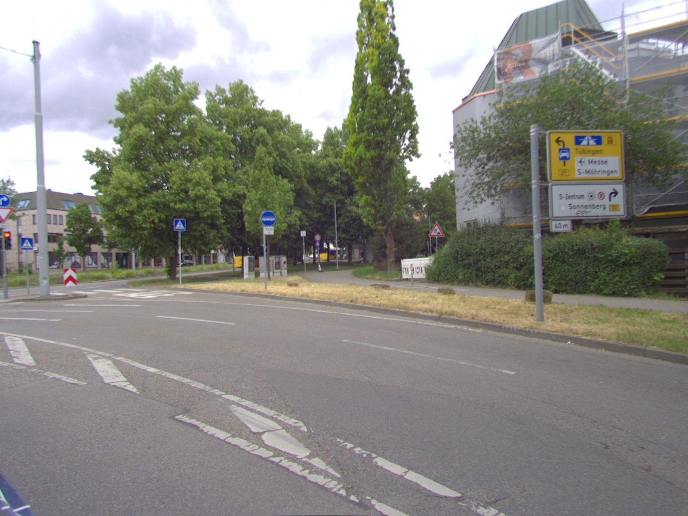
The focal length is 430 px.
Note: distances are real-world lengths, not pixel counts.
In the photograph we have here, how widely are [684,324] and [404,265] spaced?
15.2 meters

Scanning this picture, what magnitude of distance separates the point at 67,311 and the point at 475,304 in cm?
1239

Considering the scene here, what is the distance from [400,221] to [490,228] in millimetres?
9527

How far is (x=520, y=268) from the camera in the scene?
16.6 meters

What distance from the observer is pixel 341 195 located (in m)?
40.2

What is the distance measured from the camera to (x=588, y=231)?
584 inches

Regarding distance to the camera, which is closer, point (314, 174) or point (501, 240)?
point (501, 240)

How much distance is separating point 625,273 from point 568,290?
1849 mm

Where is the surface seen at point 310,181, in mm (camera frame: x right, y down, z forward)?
(-3350, -7381, 42315)

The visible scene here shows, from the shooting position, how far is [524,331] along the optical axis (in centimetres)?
815

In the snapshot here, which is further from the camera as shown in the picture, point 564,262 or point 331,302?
point 564,262

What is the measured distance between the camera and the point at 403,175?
25255mm

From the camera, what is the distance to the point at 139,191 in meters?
25.4

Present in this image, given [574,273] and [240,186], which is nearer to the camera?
[574,273]

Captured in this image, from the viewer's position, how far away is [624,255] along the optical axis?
44.3 feet

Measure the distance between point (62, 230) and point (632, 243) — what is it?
88.3m

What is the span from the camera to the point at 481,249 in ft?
58.1

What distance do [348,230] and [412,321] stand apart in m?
30.4

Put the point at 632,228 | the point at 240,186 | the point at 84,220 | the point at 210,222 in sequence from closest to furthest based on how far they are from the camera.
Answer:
1. the point at 632,228
2. the point at 210,222
3. the point at 240,186
4. the point at 84,220

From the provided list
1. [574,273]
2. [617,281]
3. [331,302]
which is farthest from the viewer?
[574,273]

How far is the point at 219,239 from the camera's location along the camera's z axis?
29.4 meters

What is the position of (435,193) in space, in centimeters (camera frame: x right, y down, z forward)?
(1393, -957, 6594)

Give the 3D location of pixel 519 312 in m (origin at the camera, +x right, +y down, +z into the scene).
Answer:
(3.75, 1.14, 9.35)
